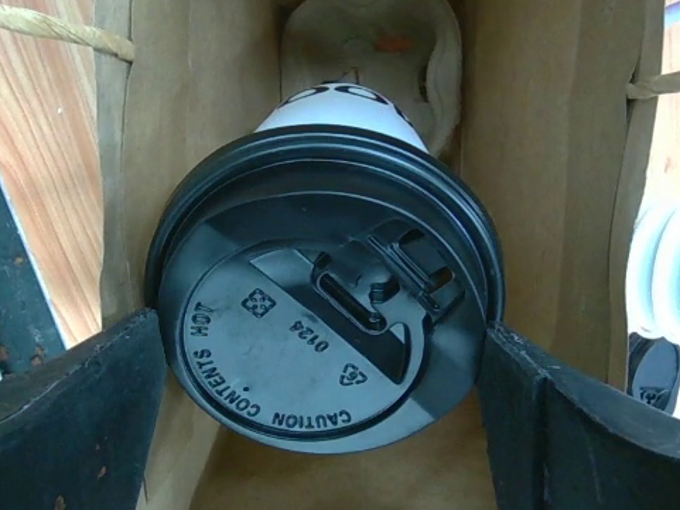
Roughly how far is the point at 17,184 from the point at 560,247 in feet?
0.88

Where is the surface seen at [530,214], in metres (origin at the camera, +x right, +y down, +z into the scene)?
(0.062, -0.013, 0.197)

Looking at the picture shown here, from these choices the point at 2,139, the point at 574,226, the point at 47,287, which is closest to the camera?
the point at 574,226

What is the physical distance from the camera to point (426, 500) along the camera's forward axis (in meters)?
0.20

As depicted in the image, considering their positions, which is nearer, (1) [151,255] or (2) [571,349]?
(1) [151,255]

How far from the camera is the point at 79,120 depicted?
0.32 m

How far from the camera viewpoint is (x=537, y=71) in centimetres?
19.3

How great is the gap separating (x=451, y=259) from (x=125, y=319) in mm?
73

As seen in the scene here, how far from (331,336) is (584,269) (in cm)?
7.2

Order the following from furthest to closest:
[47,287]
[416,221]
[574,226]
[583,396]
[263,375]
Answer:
1. [47,287]
2. [574,226]
3. [263,375]
4. [416,221]
5. [583,396]

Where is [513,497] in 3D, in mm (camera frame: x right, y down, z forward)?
(32, 44, 111)

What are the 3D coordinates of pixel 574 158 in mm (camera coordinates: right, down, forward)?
(65, -27, 167)

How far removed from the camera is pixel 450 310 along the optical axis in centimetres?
13.4

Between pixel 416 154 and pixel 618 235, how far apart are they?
57 mm

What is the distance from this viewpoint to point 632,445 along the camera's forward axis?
68 mm

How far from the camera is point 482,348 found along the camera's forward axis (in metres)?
0.13

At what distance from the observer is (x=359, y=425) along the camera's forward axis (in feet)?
0.50

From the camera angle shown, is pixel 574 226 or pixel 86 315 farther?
pixel 86 315

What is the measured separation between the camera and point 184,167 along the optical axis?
17.6 centimetres

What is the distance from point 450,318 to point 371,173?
37mm

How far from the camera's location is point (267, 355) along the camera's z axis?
0.14m

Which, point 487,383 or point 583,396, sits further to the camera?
point 487,383

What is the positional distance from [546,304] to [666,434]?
0.363ft
